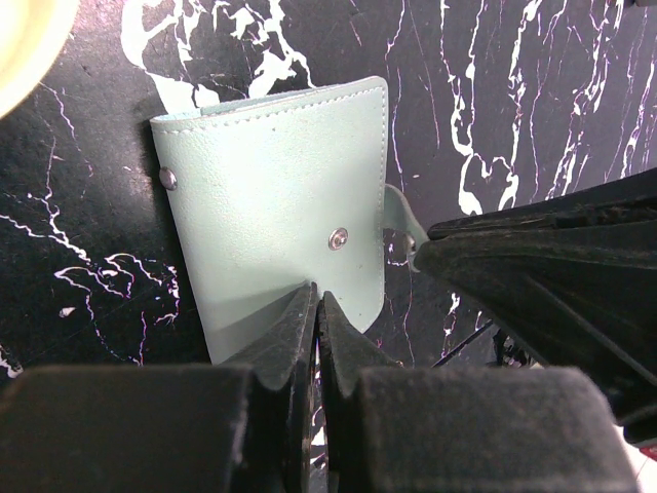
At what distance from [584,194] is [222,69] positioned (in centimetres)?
11.4

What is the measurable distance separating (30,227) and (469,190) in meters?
0.20

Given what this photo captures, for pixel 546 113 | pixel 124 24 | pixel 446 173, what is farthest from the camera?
pixel 546 113

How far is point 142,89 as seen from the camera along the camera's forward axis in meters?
0.11

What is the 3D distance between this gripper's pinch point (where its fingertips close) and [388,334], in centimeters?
8.3

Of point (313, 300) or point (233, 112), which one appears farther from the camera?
point (313, 300)

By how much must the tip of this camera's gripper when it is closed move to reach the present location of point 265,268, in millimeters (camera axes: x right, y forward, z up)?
(-16, -18, 13)

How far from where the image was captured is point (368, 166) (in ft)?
0.47

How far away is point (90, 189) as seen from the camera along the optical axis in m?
0.11

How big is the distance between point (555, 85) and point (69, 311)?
28.3cm

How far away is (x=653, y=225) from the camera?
9.6cm

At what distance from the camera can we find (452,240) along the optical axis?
0.14 metres

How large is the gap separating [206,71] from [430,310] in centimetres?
17.9

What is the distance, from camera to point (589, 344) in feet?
0.41

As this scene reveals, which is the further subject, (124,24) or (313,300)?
(313,300)

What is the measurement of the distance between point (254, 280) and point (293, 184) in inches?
1.32

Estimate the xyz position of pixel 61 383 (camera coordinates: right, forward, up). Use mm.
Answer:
(-22, 33, -11)

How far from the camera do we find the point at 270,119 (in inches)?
4.46

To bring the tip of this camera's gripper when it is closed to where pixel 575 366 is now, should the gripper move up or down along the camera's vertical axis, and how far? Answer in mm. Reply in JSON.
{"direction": "down", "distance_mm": 19}

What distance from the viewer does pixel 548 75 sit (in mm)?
239

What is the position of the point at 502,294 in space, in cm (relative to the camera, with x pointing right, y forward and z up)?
(5.9, 13.1, -1.5)

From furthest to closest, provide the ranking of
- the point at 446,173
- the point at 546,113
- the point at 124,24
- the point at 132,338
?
1. the point at 546,113
2. the point at 446,173
3. the point at 132,338
4. the point at 124,24

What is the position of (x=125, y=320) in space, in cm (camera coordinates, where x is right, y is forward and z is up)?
(-6.1, 12.5, -2.2)

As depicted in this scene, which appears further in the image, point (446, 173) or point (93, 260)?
point (446, 173)

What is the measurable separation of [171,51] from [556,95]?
9.53 inches

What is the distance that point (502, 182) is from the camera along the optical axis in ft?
0.80

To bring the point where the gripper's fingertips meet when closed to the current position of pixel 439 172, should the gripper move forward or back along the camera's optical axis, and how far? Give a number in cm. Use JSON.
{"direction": "forward", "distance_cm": 5.2}
